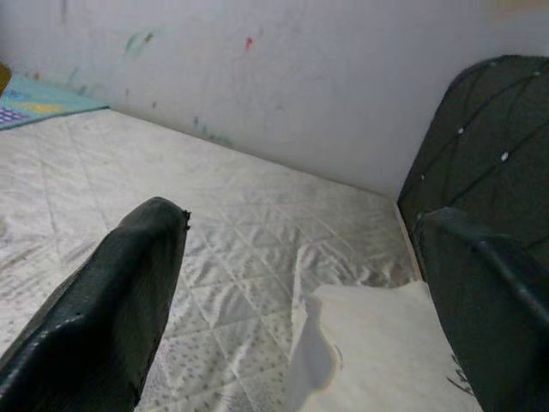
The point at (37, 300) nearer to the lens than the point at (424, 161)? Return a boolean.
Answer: true
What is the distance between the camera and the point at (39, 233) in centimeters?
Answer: The point at (39, 233) sits about 65.9 centimeters away.
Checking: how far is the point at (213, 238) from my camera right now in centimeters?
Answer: I'd estimate 78.8 centimeters.
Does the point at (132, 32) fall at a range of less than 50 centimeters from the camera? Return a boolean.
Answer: false
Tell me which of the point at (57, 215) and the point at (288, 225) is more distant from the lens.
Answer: I'd go with the point at (288, 225).
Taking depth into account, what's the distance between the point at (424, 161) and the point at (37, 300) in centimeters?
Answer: Looks like 105.7 centimeters.
